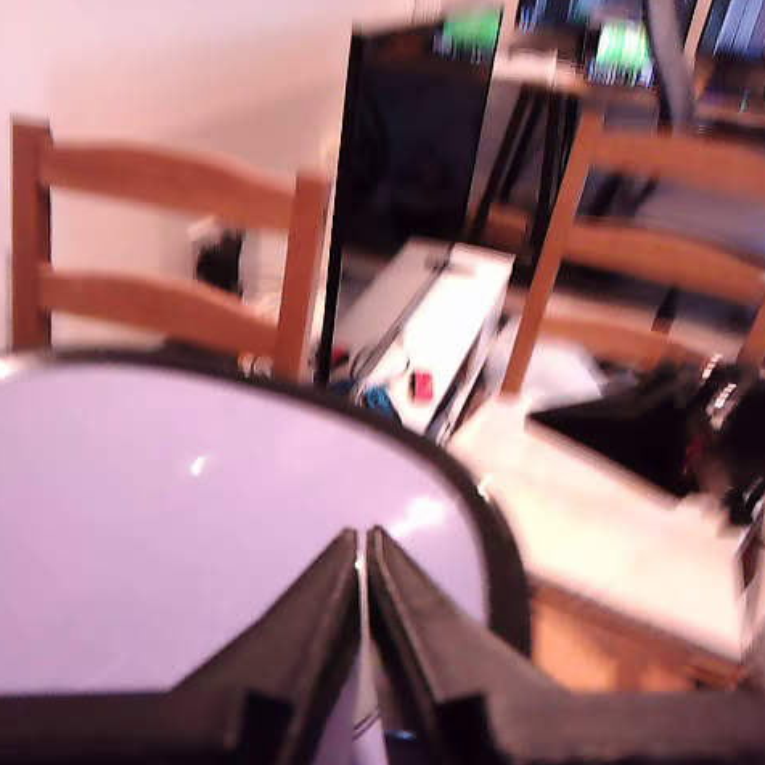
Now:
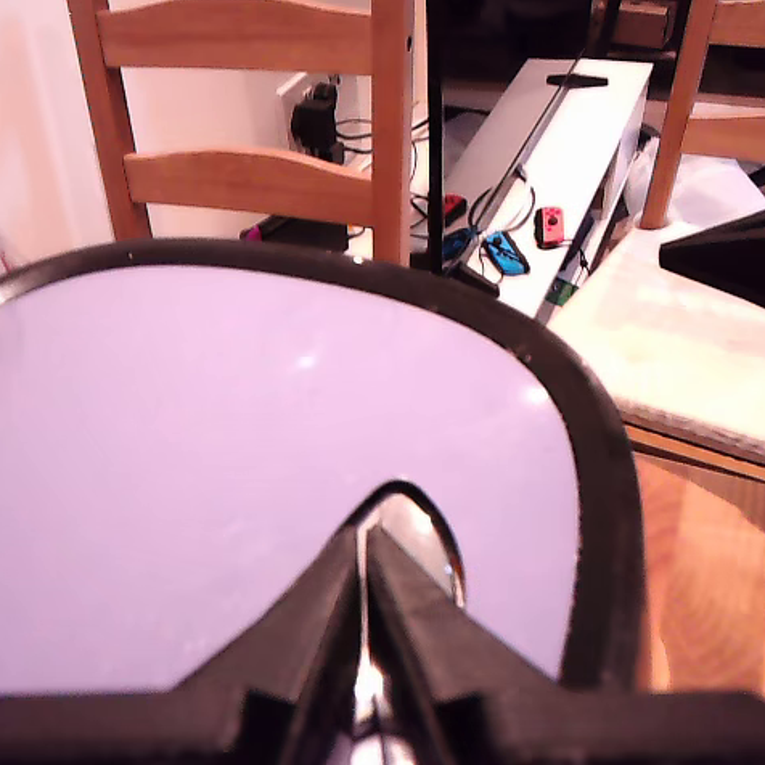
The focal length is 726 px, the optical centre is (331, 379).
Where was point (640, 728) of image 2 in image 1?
on the gripper
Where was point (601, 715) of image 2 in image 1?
on the gripper
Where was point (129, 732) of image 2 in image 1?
on the gripper
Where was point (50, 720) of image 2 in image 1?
on the gripper
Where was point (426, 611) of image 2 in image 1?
on the gripper
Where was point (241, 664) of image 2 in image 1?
on the gripper
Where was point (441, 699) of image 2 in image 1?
on the gripper
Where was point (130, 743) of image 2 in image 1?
on the gripper
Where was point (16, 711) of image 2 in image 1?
on the gripper
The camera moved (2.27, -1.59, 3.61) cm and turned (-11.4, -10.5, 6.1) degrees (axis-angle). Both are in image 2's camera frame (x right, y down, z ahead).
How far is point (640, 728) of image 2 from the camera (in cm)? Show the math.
Match in image 1: it moves with the camera, so can't triangulate
Depth by eye ≈ 5.3 cm
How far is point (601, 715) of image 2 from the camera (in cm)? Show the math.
Match in image 1: it moves with the camera, so can't triangulate
Depth by eye ≈ 5.5 cm
